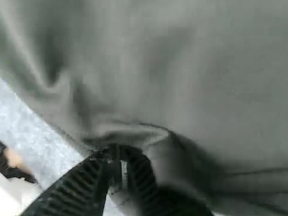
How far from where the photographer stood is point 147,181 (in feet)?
0.345

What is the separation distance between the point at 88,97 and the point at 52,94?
0.86 inches

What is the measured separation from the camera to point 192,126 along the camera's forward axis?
0.120m

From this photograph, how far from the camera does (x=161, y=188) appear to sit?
0.101 m

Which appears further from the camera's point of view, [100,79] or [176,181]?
[100,79]

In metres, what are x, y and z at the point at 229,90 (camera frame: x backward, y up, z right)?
(-0.105, 0.007, 0.033)

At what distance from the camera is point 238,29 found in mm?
92

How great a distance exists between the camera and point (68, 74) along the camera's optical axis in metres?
0.135

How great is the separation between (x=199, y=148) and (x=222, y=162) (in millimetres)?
12

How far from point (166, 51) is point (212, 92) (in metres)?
0.024

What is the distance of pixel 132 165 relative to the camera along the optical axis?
0.380 ft

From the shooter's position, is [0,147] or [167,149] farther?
[0,147]

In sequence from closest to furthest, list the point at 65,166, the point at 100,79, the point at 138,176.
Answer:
the point at 138,176 → the point at 100,79 → the point at 65,166

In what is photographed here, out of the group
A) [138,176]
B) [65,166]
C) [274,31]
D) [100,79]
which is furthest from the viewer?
[65,166]

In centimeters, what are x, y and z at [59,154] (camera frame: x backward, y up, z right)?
(-19.1, -3.3, -6.1)

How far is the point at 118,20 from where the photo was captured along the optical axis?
10.8cm

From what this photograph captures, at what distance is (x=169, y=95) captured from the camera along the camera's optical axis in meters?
0.117

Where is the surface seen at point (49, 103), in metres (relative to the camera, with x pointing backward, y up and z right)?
(-0.148, 0.002, -0.053)

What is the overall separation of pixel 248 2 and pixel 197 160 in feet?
0.242

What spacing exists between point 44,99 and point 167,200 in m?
0.091

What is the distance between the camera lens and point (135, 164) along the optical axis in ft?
0.383

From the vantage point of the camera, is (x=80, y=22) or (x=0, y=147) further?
(x=0, y=147)

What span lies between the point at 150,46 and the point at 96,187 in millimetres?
59
